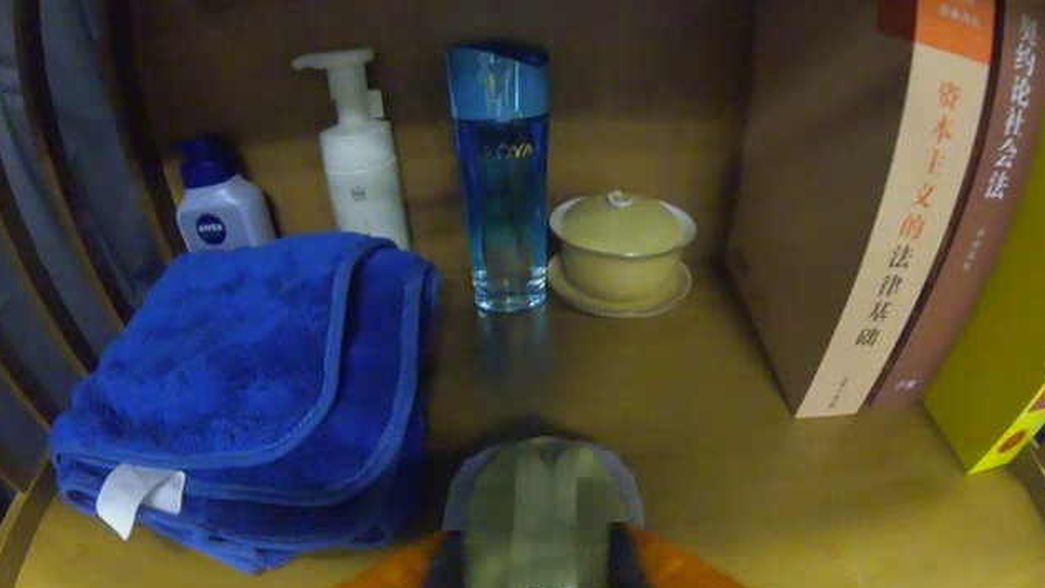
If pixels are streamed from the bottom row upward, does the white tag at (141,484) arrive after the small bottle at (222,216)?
no
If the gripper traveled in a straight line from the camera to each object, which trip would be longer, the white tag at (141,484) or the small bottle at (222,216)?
the small bottle
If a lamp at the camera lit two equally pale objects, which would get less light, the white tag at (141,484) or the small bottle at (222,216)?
the small bottle
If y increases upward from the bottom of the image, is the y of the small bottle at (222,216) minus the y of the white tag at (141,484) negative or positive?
positive
